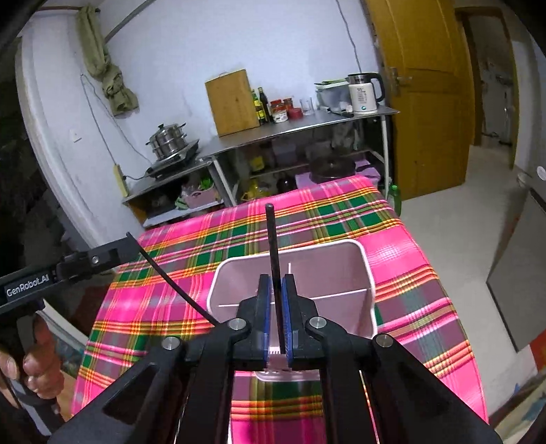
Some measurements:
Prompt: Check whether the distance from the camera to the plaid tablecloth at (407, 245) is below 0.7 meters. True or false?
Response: true

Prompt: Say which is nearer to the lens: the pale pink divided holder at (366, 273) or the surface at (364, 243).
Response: the pale pink divided holder at (366, 273)

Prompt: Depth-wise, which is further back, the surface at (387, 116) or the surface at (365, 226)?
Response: the surface at (387, 116)

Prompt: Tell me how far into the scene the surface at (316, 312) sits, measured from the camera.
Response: 0.089 meters

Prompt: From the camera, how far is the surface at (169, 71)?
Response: 1.174 meters

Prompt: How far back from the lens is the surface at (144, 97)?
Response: 1.263 meters

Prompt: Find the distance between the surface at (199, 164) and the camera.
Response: 1.164 meters

